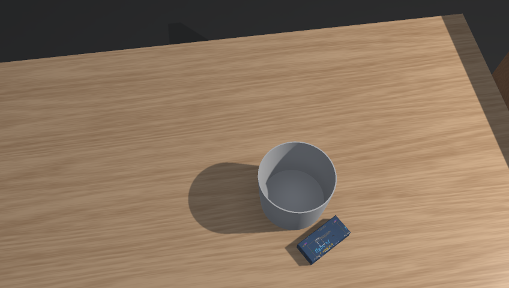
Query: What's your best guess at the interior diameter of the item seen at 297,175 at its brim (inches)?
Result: 3.9
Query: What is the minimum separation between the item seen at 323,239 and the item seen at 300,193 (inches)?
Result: 0.4
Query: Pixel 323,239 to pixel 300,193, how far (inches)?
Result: 3.0
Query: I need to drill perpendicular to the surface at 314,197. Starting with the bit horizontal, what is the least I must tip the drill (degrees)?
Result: 90
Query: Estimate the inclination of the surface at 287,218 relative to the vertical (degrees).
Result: 3
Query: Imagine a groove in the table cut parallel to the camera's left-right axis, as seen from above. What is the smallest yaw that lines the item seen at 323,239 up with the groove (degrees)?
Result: 37
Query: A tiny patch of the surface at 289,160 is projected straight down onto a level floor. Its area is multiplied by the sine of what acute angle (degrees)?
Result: 4
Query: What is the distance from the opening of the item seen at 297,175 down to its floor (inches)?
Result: 3.0
